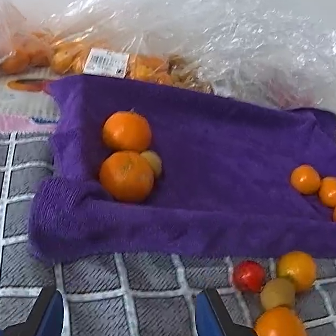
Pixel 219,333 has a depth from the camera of 8.5 cm.
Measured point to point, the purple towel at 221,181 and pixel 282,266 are 11.0 cm apart.
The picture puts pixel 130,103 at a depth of 36.3 cm.
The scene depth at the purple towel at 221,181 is 32.2 cm.
